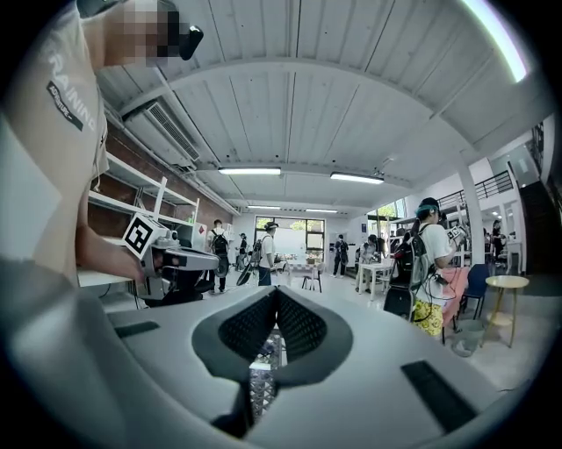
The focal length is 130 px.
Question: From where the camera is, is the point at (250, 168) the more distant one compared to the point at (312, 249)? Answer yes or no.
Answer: No.

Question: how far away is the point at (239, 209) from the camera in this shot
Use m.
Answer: 5.06 meters.

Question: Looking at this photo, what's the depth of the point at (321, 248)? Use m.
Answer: 4.72 meters.

